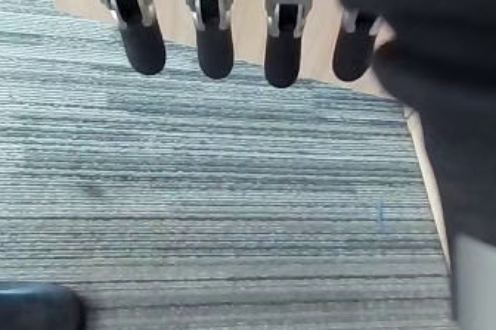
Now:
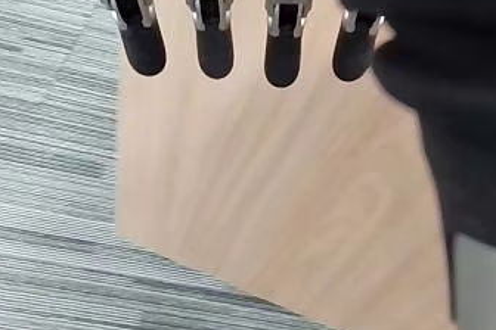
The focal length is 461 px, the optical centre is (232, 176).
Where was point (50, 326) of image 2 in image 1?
[11, 112]
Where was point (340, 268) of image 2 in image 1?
out of view
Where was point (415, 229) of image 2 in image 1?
out of view
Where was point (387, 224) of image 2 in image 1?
out of view
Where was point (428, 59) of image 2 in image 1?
on the gripper
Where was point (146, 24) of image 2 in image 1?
on the gripper
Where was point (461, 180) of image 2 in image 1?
on the gripper
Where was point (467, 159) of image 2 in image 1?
on the gripper
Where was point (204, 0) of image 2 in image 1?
on the gripper
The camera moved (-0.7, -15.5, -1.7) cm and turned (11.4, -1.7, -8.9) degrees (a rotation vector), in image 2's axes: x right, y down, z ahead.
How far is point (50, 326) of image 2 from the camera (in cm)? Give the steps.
In image 1: (11, 112)
Lens distortion: small
Without the rotation = (11, 112) rotated by (-11.4, 1.7, 8.9) degrees = (36, 173)
Parallax in y = 173 - 326 = -153 px
Pixels from centre = 173 - 176 = -3 px
Depth = (focal length * move down - pixels from centre * move ahead) / parallax = (461 * (-15.5) - (-3) * (-1.7)) / (-153) = (-7145.5 - 5.1) / (-153) = -7150.6 / (-153) = 46.7 cm
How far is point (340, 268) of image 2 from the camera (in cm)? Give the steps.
In image 1: out of view, so can't triangulate
Estimated depth ≈ 41.9 cm
